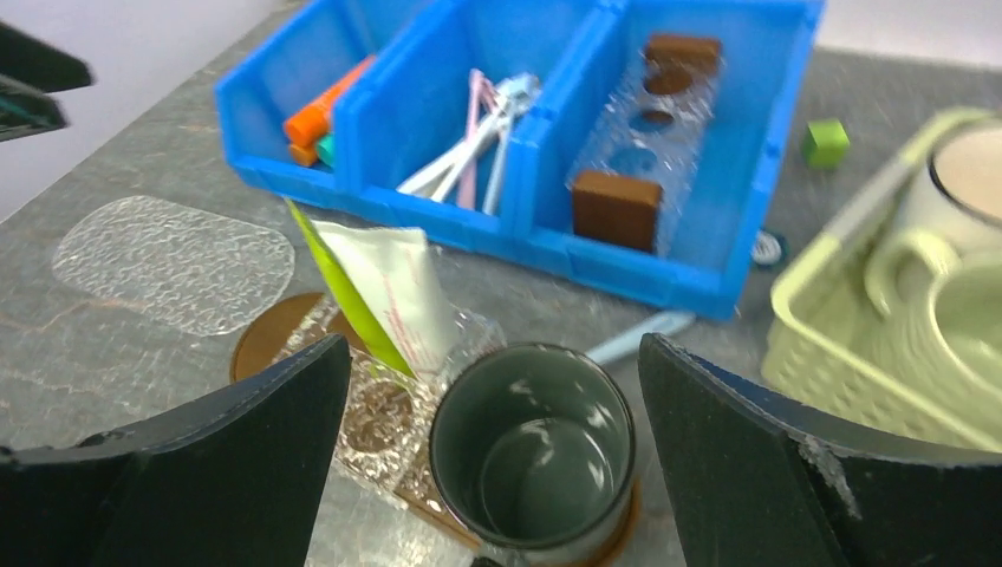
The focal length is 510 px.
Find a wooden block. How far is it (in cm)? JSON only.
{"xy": [613, 200], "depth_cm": 33.7}
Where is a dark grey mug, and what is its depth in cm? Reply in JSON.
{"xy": [533, 440], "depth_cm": 29.2}
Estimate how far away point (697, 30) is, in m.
0.412
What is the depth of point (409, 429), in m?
0.238
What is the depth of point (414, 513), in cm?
29.2
